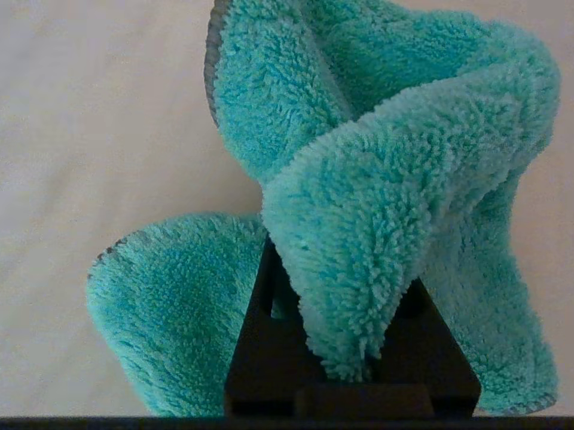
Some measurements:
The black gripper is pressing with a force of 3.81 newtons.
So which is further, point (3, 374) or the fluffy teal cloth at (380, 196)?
point (3, 374)
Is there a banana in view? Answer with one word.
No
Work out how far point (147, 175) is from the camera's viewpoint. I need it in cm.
15.1 centimeters
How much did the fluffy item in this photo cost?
The photo doesn't show what it cost, so I can't tell.
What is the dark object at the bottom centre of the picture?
It appears to be the black gripper of the robot or hand-held device.
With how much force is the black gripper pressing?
The black gripper is pressing with a force of 3.81 newtons.
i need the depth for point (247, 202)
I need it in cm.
15.2 centimeters
